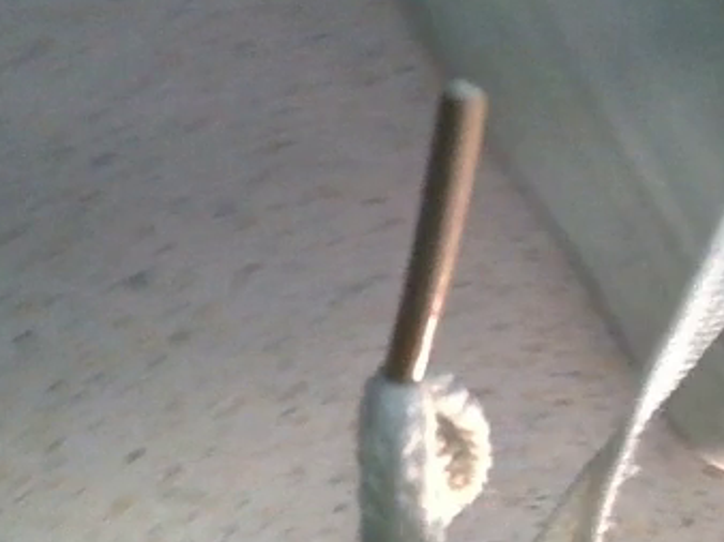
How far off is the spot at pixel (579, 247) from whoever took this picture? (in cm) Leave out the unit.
24.0

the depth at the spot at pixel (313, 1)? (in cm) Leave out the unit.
22.0

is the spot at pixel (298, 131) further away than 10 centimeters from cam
yes

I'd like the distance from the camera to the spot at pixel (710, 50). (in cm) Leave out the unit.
19.2

